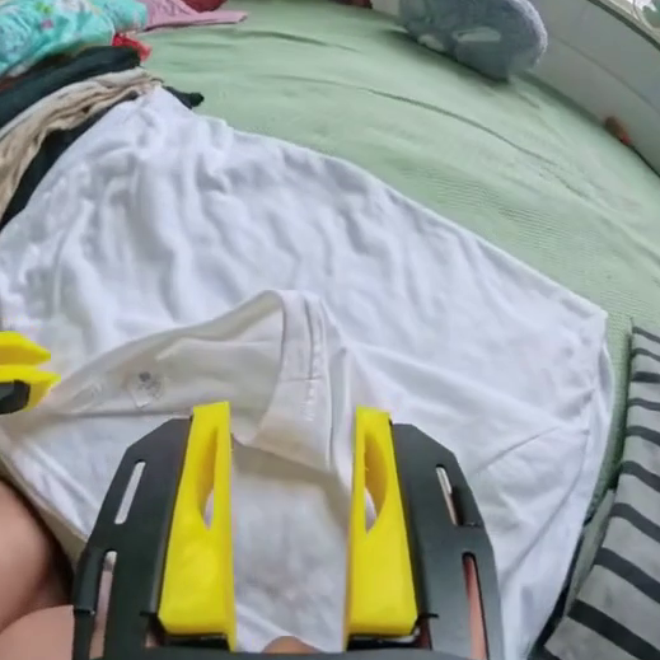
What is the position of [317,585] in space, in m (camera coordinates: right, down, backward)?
(-0.005, 0.144, -0.166)

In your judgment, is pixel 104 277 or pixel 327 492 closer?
pixel 327 492

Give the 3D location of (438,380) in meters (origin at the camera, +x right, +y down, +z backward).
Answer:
(0.077, 0.034, -0.246)

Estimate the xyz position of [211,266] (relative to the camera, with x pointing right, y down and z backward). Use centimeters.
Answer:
(-8.9, -5.2, -26.6)

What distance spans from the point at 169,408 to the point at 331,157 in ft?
0.97

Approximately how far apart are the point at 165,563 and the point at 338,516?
0.15 m

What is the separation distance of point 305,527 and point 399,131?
478mm

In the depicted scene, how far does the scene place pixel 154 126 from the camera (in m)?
0.31

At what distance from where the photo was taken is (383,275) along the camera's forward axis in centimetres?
29.2

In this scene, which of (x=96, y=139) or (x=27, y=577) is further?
(x=96, y=139)

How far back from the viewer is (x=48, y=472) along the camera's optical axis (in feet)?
0.56

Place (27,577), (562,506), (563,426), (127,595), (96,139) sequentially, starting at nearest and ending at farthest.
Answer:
(127,595) < (27,577) < (562,506) < (563,426) < (96,139)

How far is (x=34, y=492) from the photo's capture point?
0.532ft

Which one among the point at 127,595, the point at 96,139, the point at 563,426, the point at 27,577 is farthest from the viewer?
the point at 96,139

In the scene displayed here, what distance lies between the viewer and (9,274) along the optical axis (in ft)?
0.77

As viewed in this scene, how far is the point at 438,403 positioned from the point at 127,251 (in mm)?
260

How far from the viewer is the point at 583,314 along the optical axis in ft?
1.05

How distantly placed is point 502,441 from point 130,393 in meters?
0.25

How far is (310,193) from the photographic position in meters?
0.33

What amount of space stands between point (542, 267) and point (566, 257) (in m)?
0.06

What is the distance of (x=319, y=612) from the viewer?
6.21 inches

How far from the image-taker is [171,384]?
0.677 ft

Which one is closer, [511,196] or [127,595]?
[127,595]
